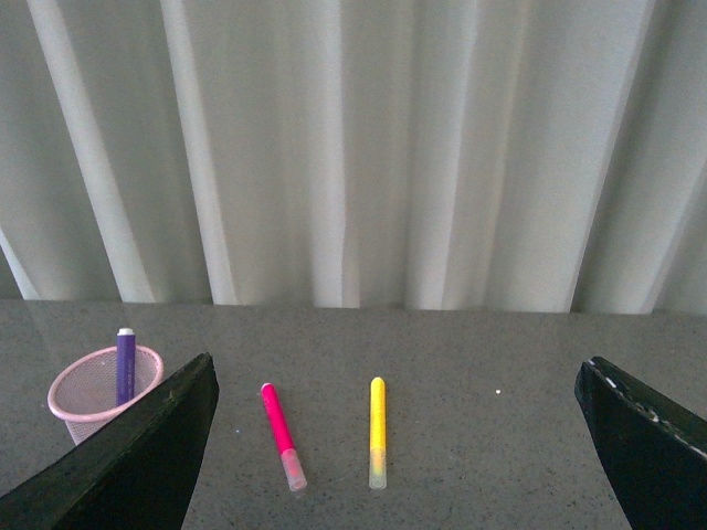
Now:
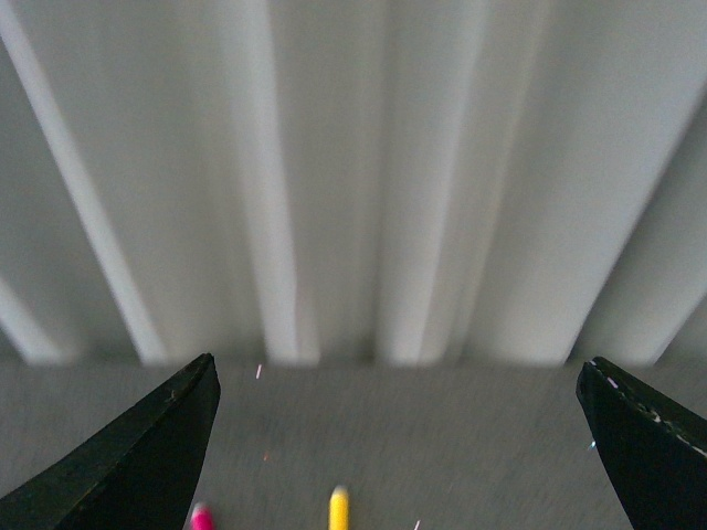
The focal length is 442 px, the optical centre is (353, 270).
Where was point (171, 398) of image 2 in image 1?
on the gripper
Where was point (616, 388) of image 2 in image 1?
on the gripper
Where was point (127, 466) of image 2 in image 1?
on the gripper
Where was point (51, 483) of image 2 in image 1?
on the gripper
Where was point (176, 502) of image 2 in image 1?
on the gripper
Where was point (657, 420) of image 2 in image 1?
on the gripper
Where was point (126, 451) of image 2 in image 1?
on the gripper
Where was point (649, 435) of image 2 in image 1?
on the gripper
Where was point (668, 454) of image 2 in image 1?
on the gripper
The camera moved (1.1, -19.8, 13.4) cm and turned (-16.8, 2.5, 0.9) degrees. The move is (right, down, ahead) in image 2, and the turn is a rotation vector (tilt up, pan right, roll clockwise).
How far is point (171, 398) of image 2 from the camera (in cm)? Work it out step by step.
Match in image 1: it moves with the camera, so can't triangulate
Depth by eye ≈ 8.2 cm
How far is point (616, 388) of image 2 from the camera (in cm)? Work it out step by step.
Match in image 1: it moves with the camera, so can't triangulate
Depth by eye ≈ 8.5 cm
